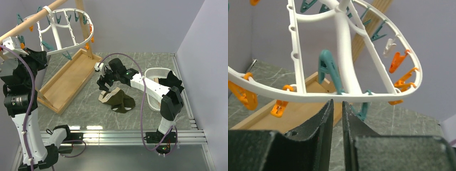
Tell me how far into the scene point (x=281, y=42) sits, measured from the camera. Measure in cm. 69.2 cm
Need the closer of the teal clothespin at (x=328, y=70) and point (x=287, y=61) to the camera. The teal clothespin at (x=328, y=70)
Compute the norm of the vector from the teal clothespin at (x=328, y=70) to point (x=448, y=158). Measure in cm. 17.0 cm
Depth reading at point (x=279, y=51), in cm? 72.6 cm
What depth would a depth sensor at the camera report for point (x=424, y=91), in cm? 85.1 cm
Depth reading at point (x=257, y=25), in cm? 64.3 cm
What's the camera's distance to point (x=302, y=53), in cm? 72.8 cm
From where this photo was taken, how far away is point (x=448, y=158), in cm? 3.1 cm
